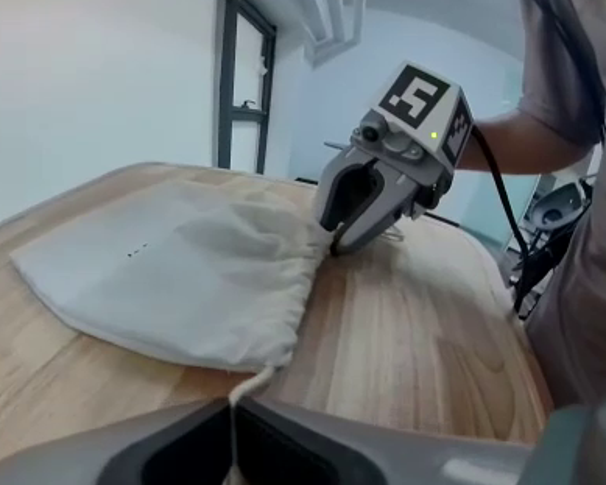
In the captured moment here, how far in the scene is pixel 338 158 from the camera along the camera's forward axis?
0.272m

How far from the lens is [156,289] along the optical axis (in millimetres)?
130

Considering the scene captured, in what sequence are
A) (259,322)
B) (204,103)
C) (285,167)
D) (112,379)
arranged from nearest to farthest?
(112,379), (259,322), (204,103), (285,167)

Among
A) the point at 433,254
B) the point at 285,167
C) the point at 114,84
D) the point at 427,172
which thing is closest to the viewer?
the point at 427,172

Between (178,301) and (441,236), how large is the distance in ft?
1.404

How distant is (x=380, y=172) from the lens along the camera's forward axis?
242mm

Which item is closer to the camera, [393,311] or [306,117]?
[393,311]

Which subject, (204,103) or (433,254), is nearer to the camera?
(433,254)

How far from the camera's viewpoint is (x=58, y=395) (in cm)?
5.9

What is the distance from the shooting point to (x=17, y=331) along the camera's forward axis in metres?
0.073

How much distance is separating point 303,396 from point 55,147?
0.940 meters

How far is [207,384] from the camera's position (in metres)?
0.106

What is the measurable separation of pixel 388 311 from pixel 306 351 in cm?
8.9

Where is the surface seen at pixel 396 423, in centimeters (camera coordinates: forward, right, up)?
(10.7, 5.7, -9.3)

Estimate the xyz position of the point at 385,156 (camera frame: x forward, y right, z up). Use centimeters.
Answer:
(24.2, 8.4, 8.6)

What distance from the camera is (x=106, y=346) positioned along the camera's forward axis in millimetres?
97

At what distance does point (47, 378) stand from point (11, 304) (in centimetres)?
9.2

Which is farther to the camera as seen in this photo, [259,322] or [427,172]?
[427,172]

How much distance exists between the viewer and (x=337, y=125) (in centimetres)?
278.5

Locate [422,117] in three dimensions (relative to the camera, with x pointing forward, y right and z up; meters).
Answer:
(0.209, 0.112, 0.113)

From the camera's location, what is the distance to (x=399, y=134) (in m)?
0.232

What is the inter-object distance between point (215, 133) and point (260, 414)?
1.727 metres

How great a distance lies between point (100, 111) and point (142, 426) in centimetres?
103.8
